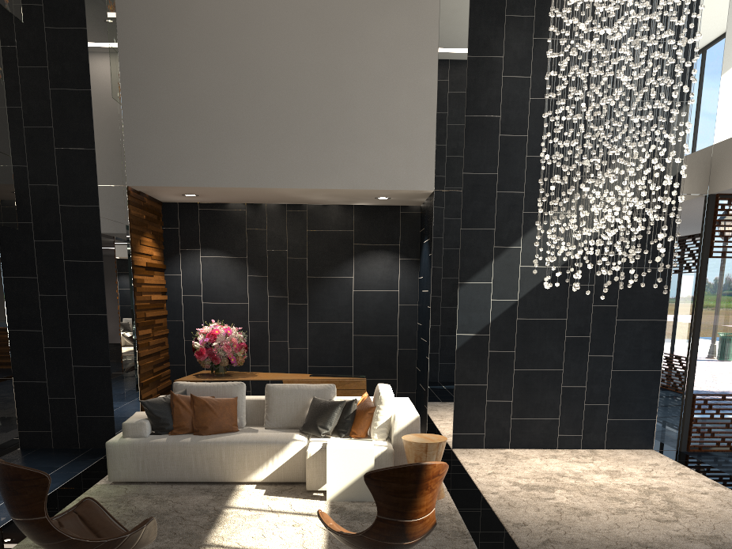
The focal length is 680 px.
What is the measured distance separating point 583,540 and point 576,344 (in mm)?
3301

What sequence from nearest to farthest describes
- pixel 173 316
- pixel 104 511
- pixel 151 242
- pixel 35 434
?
pixel 104 511 → pixel 35 434 → pixel 151 242 → pixel 173 316

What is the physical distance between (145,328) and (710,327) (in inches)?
249

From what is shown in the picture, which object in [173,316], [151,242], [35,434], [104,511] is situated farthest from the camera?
[173,316]

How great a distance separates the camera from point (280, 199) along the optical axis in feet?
27.9

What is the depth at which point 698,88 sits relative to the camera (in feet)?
25.4

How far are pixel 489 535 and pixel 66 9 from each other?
6.50 m

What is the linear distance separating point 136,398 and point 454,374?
3.56 meters

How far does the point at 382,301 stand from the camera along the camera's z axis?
8874mm

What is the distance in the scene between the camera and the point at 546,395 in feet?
25.0

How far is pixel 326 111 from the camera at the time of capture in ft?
25.0

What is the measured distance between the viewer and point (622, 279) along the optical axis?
704 centimetres

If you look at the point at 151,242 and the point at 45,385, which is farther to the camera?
the point at 151,242

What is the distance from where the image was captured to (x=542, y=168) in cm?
656

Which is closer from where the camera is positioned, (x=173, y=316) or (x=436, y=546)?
(x=436, y=546)

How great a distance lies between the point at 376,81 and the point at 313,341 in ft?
10.1

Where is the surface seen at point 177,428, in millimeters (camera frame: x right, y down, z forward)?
(-1765, 1405, 6225)

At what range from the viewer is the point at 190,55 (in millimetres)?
7586

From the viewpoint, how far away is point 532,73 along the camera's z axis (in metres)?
7.68

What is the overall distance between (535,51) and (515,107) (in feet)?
1.84

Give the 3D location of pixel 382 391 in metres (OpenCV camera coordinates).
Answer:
(0.15, 1.04, 6.09)

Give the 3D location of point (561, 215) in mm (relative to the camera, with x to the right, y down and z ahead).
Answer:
(1738, -499, 6369)

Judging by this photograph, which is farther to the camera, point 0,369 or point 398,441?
point 0,369
